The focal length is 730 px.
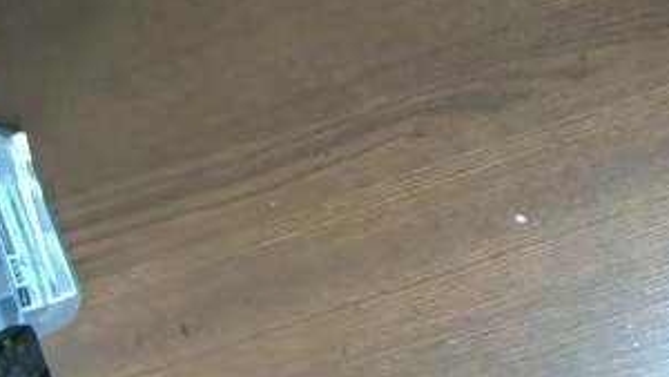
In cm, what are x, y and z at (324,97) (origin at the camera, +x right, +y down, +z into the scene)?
(-0.5, -5.0, 39.5)

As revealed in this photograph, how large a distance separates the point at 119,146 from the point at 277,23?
0.111 meters

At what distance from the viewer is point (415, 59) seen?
0.389m

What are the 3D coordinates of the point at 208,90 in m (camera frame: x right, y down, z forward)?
(-0.069, -0.055, 0.403)

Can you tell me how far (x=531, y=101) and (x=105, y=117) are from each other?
0.235 meters

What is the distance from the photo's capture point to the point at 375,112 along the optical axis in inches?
15.41

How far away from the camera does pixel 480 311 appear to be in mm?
386

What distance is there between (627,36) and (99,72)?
29.3cm

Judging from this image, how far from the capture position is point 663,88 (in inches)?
14.63

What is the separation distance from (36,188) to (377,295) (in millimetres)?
197

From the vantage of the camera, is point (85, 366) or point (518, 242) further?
point (85, 366)

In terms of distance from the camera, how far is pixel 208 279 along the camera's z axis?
404mm

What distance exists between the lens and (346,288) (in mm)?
395

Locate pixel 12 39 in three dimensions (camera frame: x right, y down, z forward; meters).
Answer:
(-0.182, -0.086, 0.418)

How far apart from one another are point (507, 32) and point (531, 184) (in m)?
0.083

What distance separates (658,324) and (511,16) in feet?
0.589

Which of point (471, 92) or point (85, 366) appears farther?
point (85, 366)

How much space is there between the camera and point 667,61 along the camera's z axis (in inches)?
14.61

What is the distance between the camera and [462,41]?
385mm

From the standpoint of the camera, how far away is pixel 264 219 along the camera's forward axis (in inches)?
15.74
